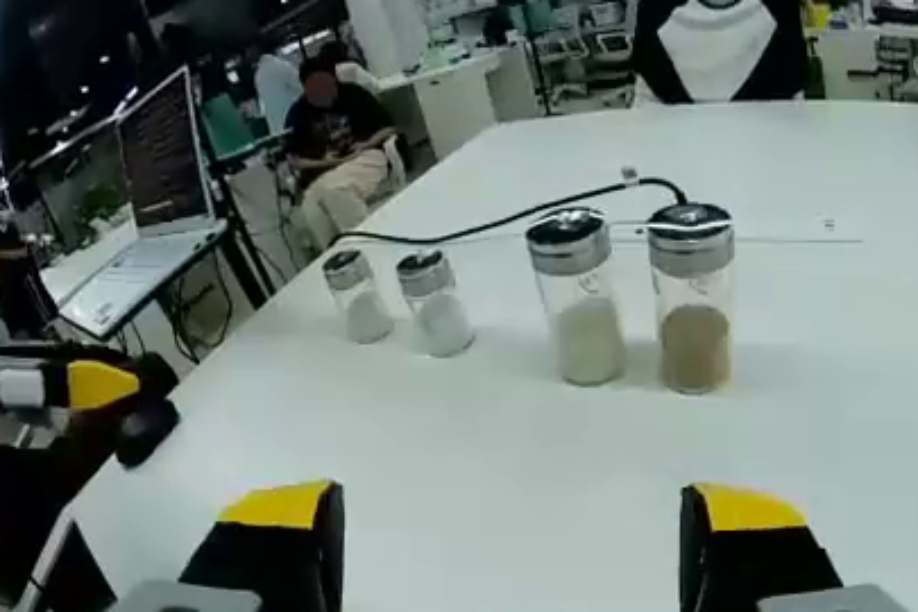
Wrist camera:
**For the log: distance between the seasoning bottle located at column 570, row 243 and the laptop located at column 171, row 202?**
about 68.8 cm

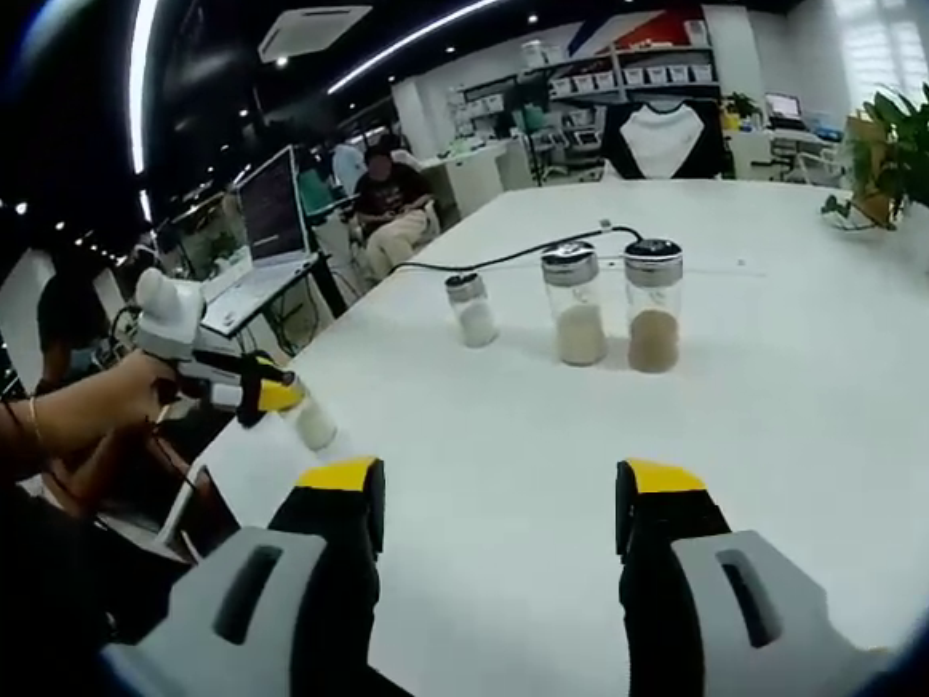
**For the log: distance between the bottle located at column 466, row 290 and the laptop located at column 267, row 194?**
about 59.9 cm

